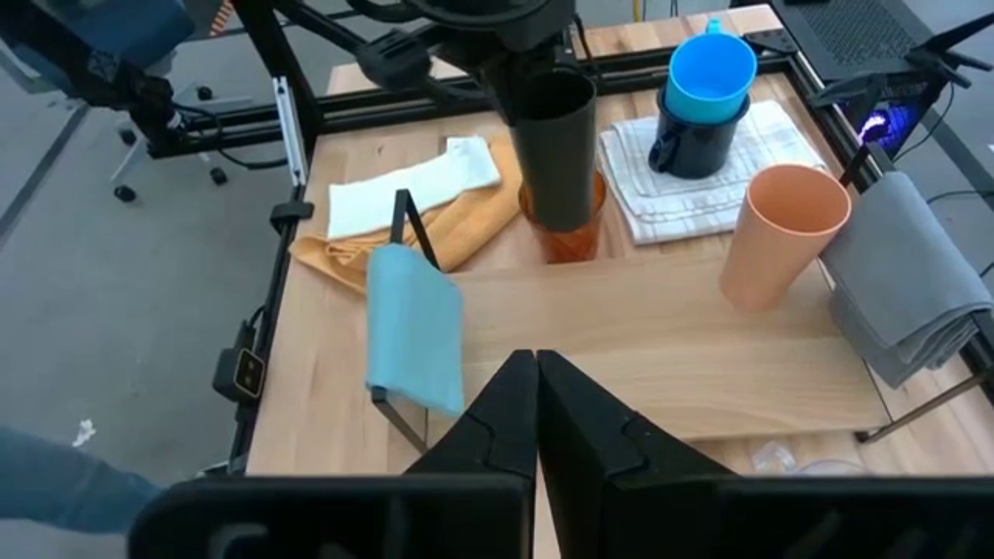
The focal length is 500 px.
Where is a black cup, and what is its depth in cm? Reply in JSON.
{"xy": [553, 128], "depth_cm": 39.2}
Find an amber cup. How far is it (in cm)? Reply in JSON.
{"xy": [573, 244], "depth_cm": 54.3}
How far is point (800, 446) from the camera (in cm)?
45.9
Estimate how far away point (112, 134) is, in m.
2.39
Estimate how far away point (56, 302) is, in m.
1.82
